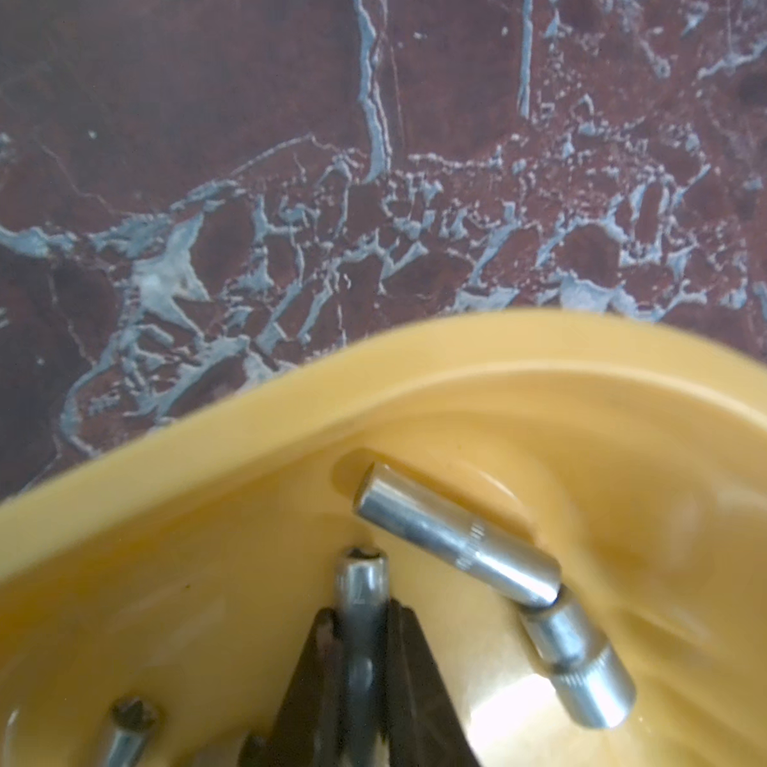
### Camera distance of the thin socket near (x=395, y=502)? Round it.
9 cm

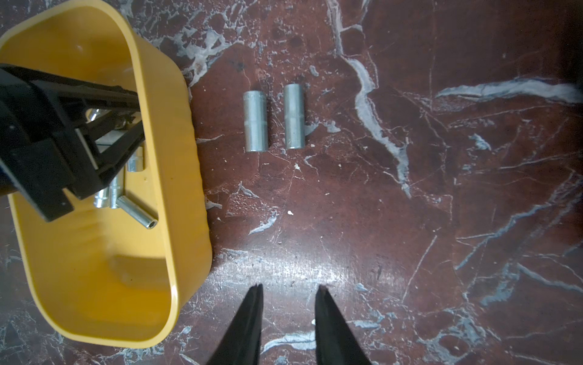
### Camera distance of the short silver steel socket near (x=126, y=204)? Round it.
22 cm

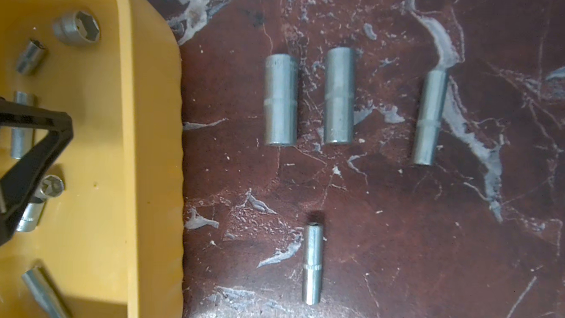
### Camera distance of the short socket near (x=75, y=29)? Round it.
18 cm

